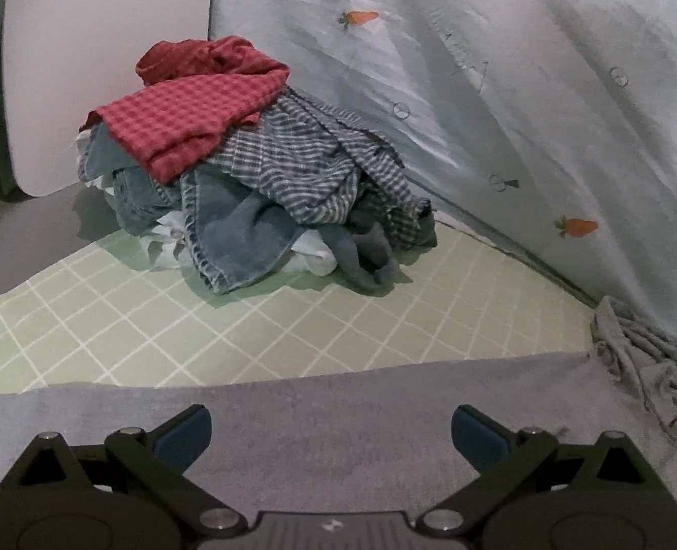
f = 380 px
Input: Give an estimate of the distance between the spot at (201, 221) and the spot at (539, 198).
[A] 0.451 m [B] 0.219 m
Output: [A] 0.451 m
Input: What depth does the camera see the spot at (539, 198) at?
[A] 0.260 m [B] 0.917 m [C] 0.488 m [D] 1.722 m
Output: [C] 0.488 m
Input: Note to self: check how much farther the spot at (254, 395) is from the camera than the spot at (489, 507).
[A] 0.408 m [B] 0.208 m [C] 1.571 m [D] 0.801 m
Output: [B] 0.208 m
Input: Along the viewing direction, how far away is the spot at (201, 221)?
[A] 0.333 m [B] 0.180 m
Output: [A] 0.333 m
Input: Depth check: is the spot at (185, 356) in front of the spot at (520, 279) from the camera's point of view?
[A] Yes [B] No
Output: [A] Yes
